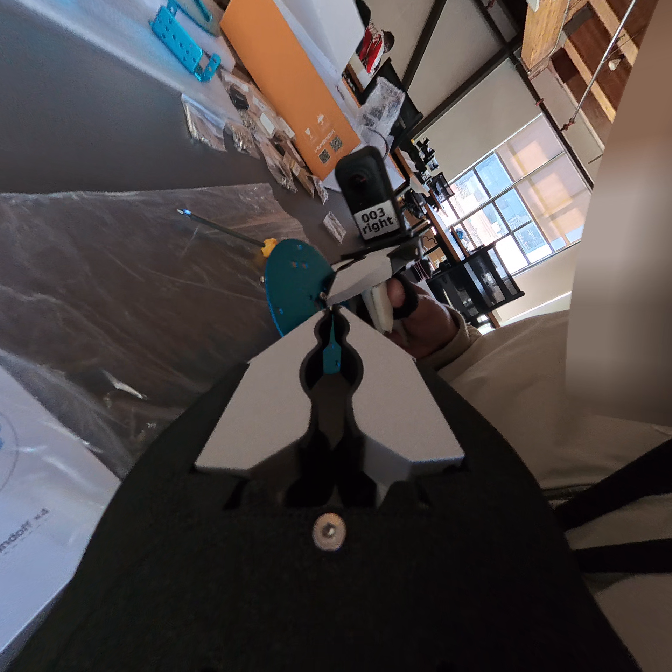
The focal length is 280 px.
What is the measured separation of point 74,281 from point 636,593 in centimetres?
32.0

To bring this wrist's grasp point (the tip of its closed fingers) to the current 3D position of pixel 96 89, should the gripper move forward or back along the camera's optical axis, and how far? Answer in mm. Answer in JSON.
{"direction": "forward", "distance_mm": 41}

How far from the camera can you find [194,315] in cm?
17.3

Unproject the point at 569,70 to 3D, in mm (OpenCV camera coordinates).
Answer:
(3641, -4138, 4394)

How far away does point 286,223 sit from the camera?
311 millimetres

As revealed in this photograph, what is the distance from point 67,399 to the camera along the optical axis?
4.39 inches

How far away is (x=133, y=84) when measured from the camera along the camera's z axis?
22.4 centimetres

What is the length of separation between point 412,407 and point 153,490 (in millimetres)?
64

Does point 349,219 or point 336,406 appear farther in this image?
point 349,219

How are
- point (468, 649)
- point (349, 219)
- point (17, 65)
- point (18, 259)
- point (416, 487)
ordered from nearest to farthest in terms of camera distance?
1. point (468, 649)
2. point (416, 487)
3. point (18, 259)
4. point (17, 65)
5. point (349, 219)

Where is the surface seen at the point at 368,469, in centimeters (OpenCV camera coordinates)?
(0.8, 3.5, 7.3)

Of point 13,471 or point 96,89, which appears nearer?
point 13,471

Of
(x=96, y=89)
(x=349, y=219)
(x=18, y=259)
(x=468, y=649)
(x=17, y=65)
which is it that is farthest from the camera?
(x=349, y=219)

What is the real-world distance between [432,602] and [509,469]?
0.034 m

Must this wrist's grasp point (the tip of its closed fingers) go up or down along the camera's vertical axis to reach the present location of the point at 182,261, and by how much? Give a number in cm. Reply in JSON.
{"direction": "up", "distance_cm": 3.4}

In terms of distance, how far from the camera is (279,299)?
0.136 metres

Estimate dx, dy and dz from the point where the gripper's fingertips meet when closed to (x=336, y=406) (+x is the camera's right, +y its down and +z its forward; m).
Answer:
(0.000, 0.074, 0.086)

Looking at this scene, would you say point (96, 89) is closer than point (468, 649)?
No

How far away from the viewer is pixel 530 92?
4.678m

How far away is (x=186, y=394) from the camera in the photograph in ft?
0.486

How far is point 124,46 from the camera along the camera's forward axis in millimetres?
231

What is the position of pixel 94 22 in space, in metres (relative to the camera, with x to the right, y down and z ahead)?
(-0.185, -0.241, 0.216)

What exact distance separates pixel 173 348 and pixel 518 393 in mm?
256

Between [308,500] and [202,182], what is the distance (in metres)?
0.255

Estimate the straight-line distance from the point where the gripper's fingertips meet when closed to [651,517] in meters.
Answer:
0.214

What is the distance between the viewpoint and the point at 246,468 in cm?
6.4

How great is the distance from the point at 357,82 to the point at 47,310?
10.330 ft
